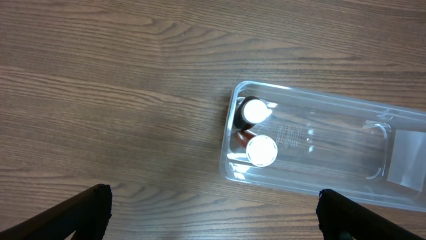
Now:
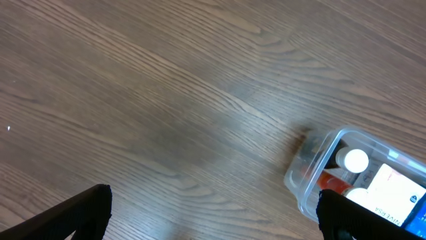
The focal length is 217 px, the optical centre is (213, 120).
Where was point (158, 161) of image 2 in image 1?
[97, 176]
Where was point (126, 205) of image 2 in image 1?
hidden
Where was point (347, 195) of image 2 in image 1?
[247, 145]
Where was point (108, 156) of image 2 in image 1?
[46, 189]
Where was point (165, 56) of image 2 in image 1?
[69, 75]
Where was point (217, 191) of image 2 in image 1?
[164, 187]
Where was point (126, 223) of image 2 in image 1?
out of view
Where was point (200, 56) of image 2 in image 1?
[103, 63]
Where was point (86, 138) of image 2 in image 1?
[18, 179]
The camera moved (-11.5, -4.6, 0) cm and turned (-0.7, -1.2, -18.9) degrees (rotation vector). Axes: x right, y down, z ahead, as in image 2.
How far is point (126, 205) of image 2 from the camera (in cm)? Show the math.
In image 1: hidden, so can't triangulate
Estimated depth ≈ 36.9 cm
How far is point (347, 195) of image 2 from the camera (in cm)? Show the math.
In image 1: (247, 145)
Lens distortion: small
Without the rotation = (247, 145) rotated by (0.7, 1.2, 18.9) degrees = (242, 153)
Parallax in x = 242 − 347 = -105 px
Pixels from centre = 242 − 213 = 29 px
Depth = (focal length × move right − pixels from centre × move ahead) ÷ parallax = (217 × (-11.5) − 29 × 0) ÷ (-105) = (-2495.5 − 0) ÷ (-105) = -2495.5 ÷ (-105) = 23.8 cm
